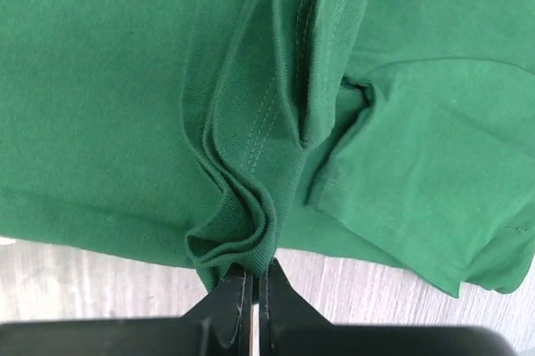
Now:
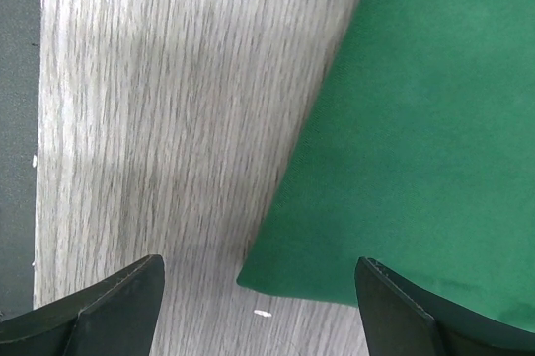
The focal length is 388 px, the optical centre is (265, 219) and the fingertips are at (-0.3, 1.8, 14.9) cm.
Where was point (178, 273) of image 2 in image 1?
out of view
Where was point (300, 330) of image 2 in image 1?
[54, 256]
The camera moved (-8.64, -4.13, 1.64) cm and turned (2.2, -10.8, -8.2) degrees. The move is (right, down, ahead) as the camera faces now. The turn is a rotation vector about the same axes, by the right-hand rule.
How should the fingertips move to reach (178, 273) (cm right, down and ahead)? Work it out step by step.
Same point in image 1: out of view, so can't triangulate
Depth: about 16.4 cm
Right of the camera = (x - centre x) * depth / focal length = (178 - 265) * 16.4 / 388 = -3.7 cm
Down from the camera = (y - centre y) * depth / focal length = (273 - 219) * 16.4 / 388 = 2.3 cm
Offset = (right, down, depth) - fingertips = (-3.7, 2.3, 16.4) - (-0.3, 1.8, 14.9) = (-3.4, 0.5, 1.5) cm
Would closing now pinch that exact spot? maybe
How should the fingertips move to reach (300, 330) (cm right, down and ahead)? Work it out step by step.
Same point in image 1: (54, 256)
Lens distortion: small
With the camera's turn undone = (54, 256) rotated by (-2.2, 10.8, 8.2) degrees = (136, 244)
Disparity in x = 136 - 300 = -164 px
Pixels from centre = 136 - 265 = -129 px
Depth = (focal length * move right - pixels from centre * move ahead) / disparity = (388 * (-8.64) - (-129) * 1.64) / (-164) = (-3352.32 - (-211.56)) / (-164) = -3140.76 / (-164) = 19.2 cm
Right of the camera = (x - centre x) * depth / focal length = (300 - 265) * 19.2 / 388 = 1.7 cm
Down from the camera = (y - centre y) * depth / focal length = (330 - 219) * 19.2 / 388 = 5.5 cm
Offset = (right, down, depth) - fingertips = (1.7, 5.5, 19.2) - (-0.3, 1.8, 14.9) = (2.0, 3.7, 4.3) cm
Would closing now pinch that exact spot? no
